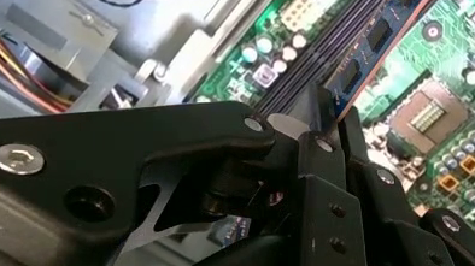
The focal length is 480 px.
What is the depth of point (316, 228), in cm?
8.4
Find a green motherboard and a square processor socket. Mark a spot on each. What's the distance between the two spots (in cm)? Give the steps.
Green motherboard: pixel (467, 76), depth ≈ 28.2 cm
Square processor socket: pixel (432, 113), depth ≈ 29.6 cm
Gap in the image plane ≈ 2.8 cm
Depth gap = 29.6 − 28.2 = 1.4 cm
Total distance = √(gap in the image plane² + depth gap²) = √(2.8² + 1.4²) = 3.1 cm
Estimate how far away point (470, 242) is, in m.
0.11
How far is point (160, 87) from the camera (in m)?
0.27
